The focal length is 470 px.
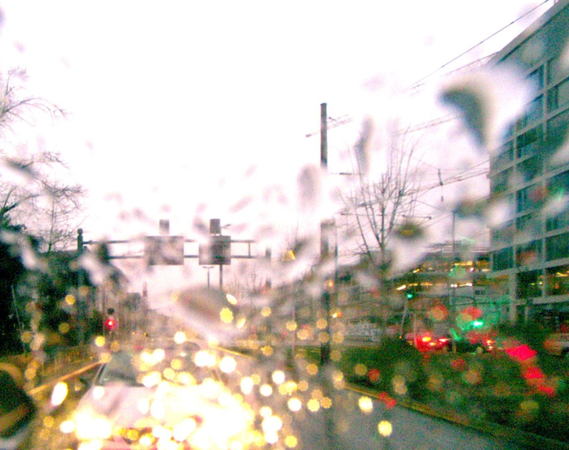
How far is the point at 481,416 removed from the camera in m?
8.45

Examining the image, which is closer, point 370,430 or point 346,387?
point 370,430

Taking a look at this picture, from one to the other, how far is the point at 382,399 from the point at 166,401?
647 cm

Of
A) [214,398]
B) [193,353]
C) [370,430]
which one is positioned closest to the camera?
[214,398]

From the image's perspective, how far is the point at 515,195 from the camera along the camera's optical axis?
2545 inches

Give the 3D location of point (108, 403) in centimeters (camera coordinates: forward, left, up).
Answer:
(455, 186, -185)

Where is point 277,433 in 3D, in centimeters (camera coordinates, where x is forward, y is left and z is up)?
(735, 9, -332)

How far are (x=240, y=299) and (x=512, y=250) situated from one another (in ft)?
119

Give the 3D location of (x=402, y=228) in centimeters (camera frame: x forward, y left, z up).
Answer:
(1410, -294, -20)

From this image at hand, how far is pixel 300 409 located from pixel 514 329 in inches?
2293

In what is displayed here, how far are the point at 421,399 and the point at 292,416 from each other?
9.62ft

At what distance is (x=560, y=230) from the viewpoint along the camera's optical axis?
188ft

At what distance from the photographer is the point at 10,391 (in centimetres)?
1090

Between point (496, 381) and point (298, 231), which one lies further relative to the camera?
point (298, 231)

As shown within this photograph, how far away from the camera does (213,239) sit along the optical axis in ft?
93.2

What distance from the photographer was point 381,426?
25.8ft

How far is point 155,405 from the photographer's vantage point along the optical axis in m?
4.58

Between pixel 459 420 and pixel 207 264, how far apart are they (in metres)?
21.5

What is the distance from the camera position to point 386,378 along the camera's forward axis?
13.3 metres

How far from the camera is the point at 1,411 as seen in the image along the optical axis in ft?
27.5

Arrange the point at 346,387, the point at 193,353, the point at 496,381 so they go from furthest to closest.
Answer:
1. the point at 496,381
2. the point at 346,387
3. the point at 193,353

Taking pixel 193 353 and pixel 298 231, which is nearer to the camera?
pixel 193 353

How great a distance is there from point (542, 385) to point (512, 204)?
5518cm
